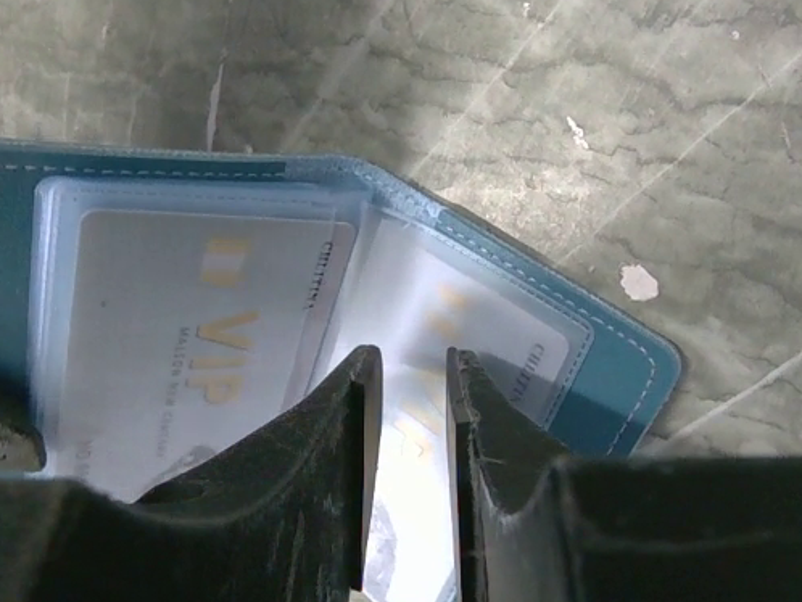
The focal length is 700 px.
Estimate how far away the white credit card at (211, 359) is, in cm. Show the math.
Physical span ≈ 5.2 cm
Edges: (67, 351), (314, 365)
Span in the image = √((314 − 67)² + (365 − 351)²) = 247 px
Distance = focal length × physical span ÷ span in the image = 700 × 5.2 ÷ 247 = 14.7 cm
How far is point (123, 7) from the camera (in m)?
0.191
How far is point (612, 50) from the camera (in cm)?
12.1
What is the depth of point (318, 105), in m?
0.162
